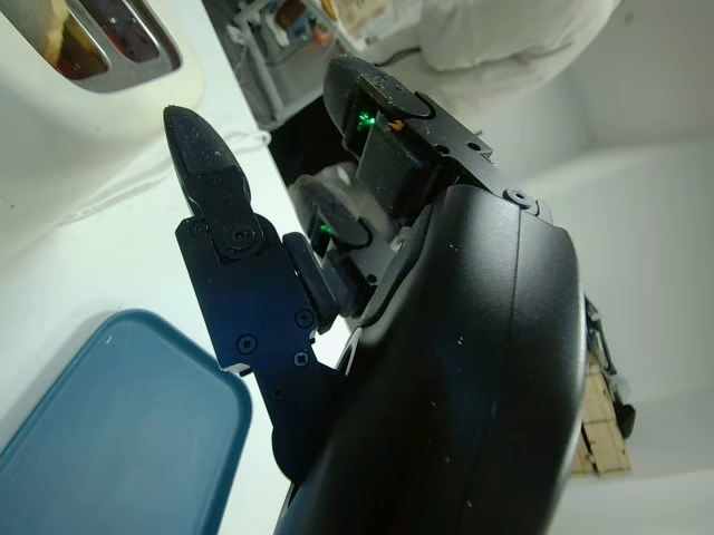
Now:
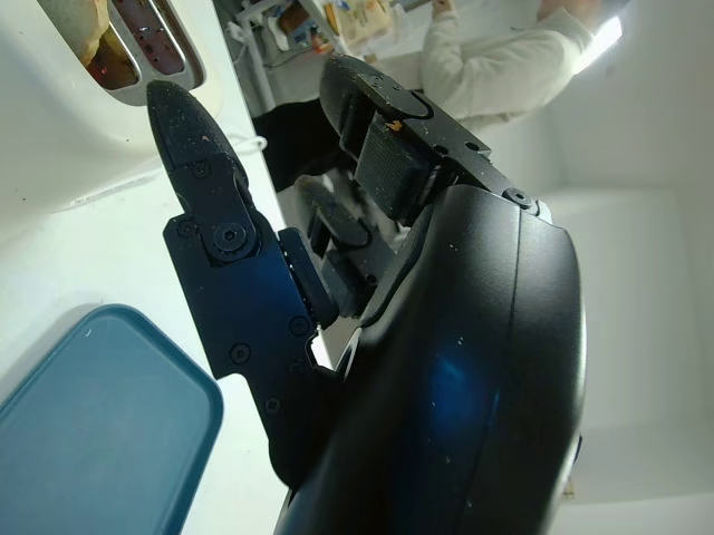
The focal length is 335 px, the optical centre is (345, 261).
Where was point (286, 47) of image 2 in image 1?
[286, 42]
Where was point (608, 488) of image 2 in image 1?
[666, 458]
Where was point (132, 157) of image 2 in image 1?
[108, 149]
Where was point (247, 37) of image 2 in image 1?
[246, 38]
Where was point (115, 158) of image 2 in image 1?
[90, 152]
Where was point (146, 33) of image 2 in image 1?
[119, 26]
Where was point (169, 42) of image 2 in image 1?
[143, 33]
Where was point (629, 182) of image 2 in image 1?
[663, 134]
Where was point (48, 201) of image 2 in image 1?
[40, 208]
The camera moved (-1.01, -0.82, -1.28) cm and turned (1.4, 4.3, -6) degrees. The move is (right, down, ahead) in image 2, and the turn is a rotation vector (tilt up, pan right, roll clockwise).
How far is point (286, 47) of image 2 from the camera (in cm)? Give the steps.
In image 1: (286, 42)
Lens distortion: small
Corrected for the turn = (286, 42) rotated by (-1.4, -4.3, 6) degrees = (284, 44)
Parallax in y = 44 - 47 = -3 px, too small to triangulate
Depth ≈ 226.8 cm
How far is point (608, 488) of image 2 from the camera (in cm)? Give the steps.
In image 1: (666, 458)
Lens distortion: too large to triangulate
Depth ≈ 276.9 cm
